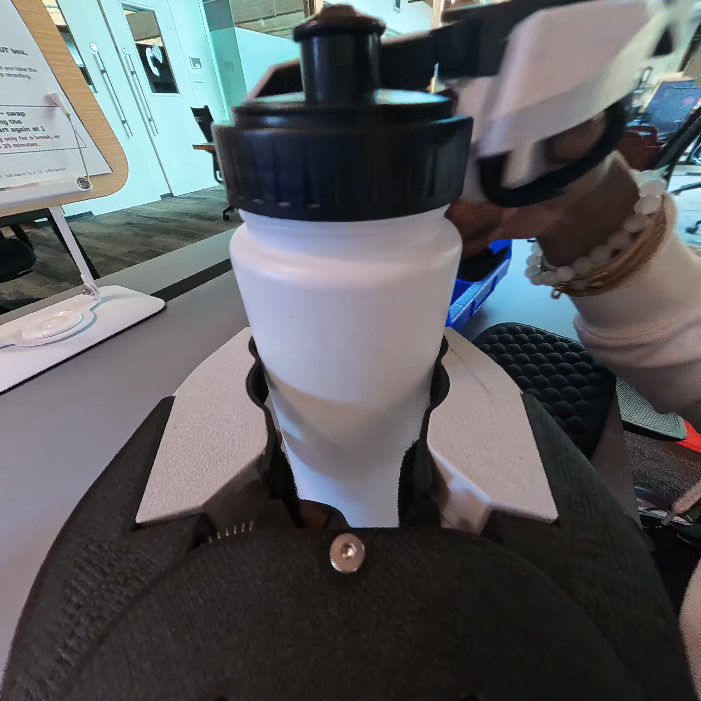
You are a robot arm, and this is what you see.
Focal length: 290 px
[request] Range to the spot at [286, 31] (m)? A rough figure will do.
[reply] about 4.52m
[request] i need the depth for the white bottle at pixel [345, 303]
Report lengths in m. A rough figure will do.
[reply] about 0.07m
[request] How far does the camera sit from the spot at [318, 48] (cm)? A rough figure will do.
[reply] about 6cm
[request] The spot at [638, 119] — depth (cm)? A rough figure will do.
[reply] about 378cm
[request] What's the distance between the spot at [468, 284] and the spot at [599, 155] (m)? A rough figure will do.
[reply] about 0.37m
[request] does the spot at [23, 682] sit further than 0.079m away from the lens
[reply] no
